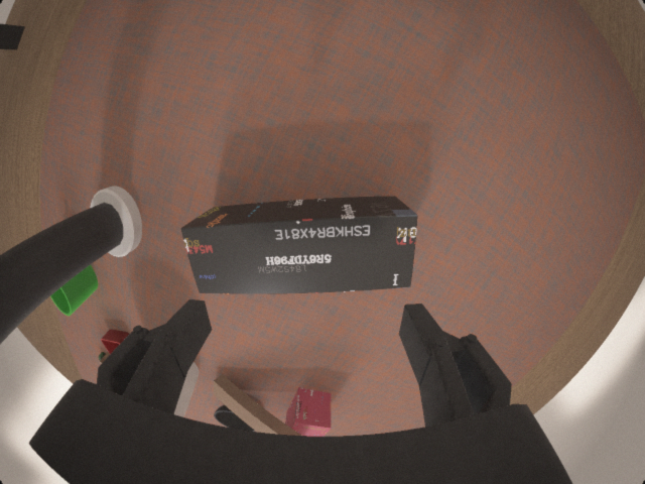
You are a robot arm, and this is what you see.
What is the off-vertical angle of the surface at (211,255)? roughly 90 deg
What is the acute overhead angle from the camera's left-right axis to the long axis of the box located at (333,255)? roughly 3 deg
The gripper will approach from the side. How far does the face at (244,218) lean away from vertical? roughly 0 deg
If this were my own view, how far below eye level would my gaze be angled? roughly 68 deg
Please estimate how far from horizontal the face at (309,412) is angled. roughly 90 deg
